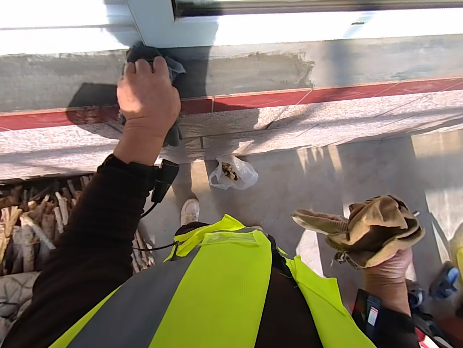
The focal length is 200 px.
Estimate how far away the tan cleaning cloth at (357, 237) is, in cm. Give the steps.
Edge pixels: (292, 214), (423, 235)
True span ≈ 30.3 cm
Span in the image = √((423 - 292)² + (235 - 214)²) = 133 px
Distance from the camera = focal length · true span / span in the image = 200 · 30.3 / 133 = 45.6 cm
